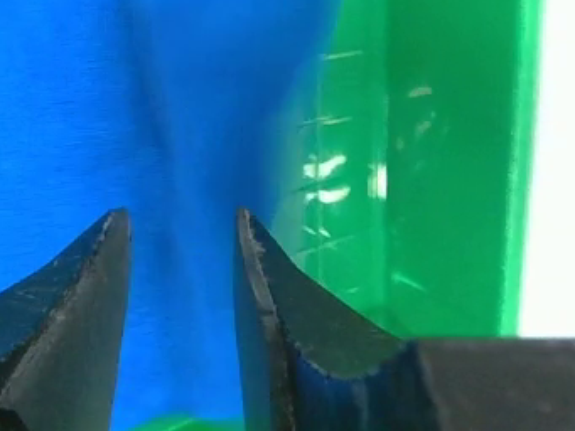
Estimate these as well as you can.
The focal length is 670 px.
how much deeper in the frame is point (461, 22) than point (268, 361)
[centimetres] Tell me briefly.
Around 16.0 cm, I think.

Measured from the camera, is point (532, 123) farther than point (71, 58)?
yes

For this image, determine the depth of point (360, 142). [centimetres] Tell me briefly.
Around 26.9 cm.

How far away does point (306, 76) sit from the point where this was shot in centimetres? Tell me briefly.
The camera is 24.1 cm from point (306, 76).

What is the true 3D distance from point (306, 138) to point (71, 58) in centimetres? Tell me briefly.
I get 9.8 cm.

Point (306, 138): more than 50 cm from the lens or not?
no

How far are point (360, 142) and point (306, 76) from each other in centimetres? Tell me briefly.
~4.1 cm

